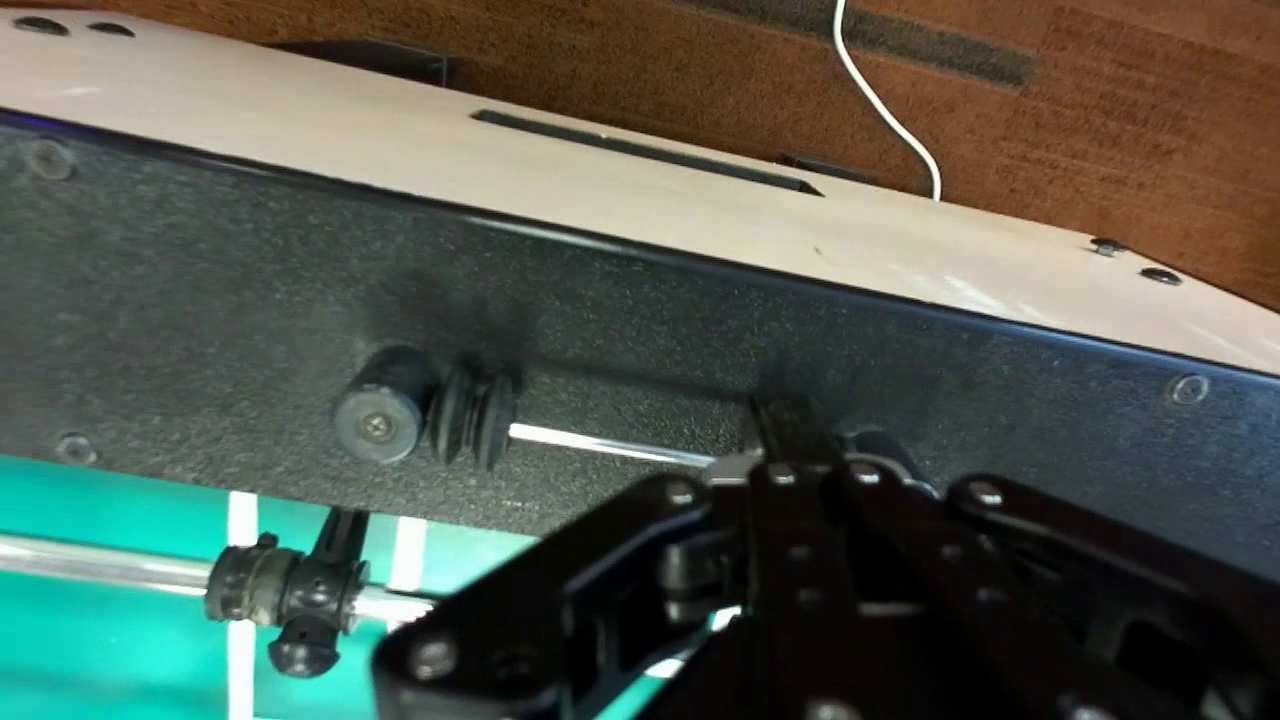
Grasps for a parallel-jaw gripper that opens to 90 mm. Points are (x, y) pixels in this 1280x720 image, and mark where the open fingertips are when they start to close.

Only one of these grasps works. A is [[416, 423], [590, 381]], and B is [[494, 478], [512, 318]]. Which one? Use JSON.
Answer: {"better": "B", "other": "finger_hits_object"}

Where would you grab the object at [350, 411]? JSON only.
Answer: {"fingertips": [[315, 334], [549, 449]]}

